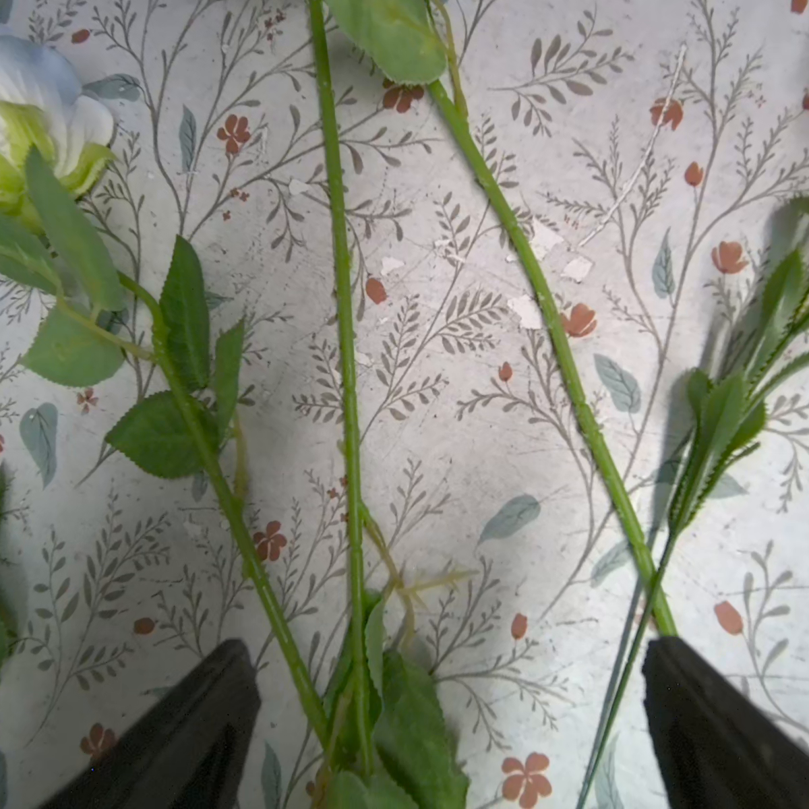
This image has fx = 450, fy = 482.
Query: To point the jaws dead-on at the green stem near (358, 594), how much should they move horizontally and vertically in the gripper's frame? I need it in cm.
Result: Left: 3.2 centimeters and down: 4.7 centimeters.
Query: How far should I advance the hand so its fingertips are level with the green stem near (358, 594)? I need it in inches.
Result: 2.3 inches.
